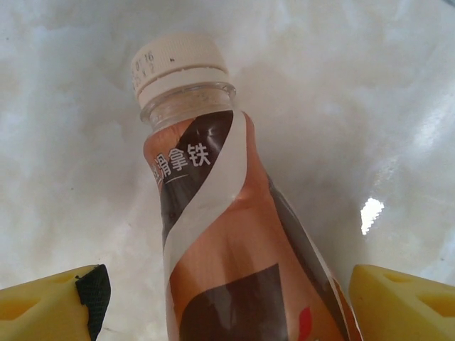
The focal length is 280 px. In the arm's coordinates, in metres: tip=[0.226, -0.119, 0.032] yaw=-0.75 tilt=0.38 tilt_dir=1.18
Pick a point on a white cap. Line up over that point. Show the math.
White cap: pixel (179, 62)
Going straight down, the gripper lands at: (229, 279)
Error right in the picture ≈ -0.012 m
Error up in the picture ≈ 0.068 m
Picture right, in the arm's axes = (cos(yaw), sin(yaw)) = (cos(-0.75), sin(-0.75)) = (0.732, -0.682)
Picture up, in the arm's axes = (-sin(yaw), cos(yaw)) = (0.682, 0.732)
Move = error right · picture right + error up · picture up = -0.012 · (0.732, -0.682) + 0.068 · (0.682, 0.732) = (0.038, 0.058) m
Goal = tip + move = (0.226, -0.119) + (0.038, 0.058) = (0.264, -0.061) m
Distance to move = √(0.038² + 0.058²) = 0.069 m
Already lined up (within 0.02 m)? 0.069 ≥ 0.02, so no
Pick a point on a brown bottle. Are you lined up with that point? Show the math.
Brown bottle: pixel (234, 249)
Going straight down, the gripper lands at: (229, 279)
Error right in the picture ≈ 0.005 m
Error up in the picture ≈ 0.020 m
Picture right, in the arm's axes = (cos(yaw), sin(yaw)) = (cos(-0.75), sin(-0.75)) = (0.732, -0.682)
Picture up, in the arm's axes = (-sin(yaw), cos(yaw)) = (0.682, 0.732)
Move = error right · picture right + error up · picture up = 0.005 · (0.732, -0.682) + 0.020 · (0.682, 0.732) = (0.017, 0.011) m
Goal = tip + move = (0.226, -0.119) + (0.017, 0.011) = (0.243, -0.108) m
Distance to move = √(0.017² + 0.011²) = 0.02025 m
Lined up (within 0.02 m)? 0.02025 ≥ 0.02, so no
